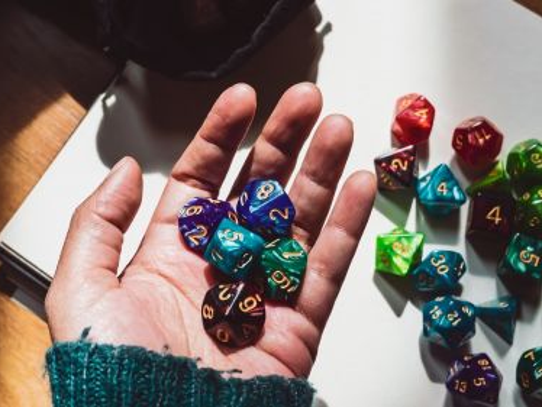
Jaw opening for the teal die at (234, 249), in m?
It's about 0.016 meters across.
gripper aperture needed for the red die at (413, 119), in m?
About 0.017 meters across.
Depth of the teal die at (234, 249) from the viewer, in m?
I'd estimate 0.314 meters.
At what distance from the camera does the green die at (283, 268) appear, in m?
Around 0.320 meters.
What width must the gripper clear to close on the purple die at (202, 220), in m?
0.017 meters, roughly.
What is the depth value of the red die at (413, 119), in m?
It's about 0.351 meters away.
